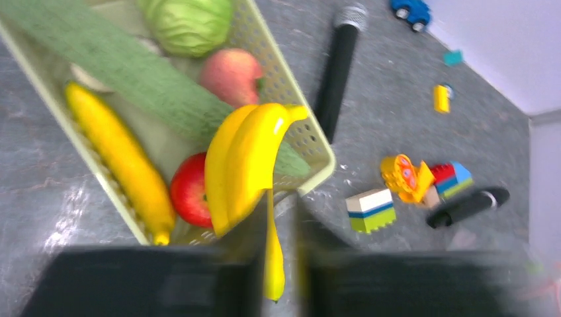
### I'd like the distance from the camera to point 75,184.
27.6 cm.

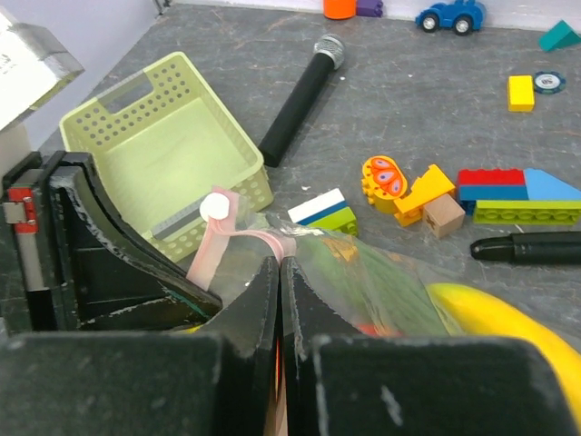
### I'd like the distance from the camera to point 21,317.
17.1 cm.

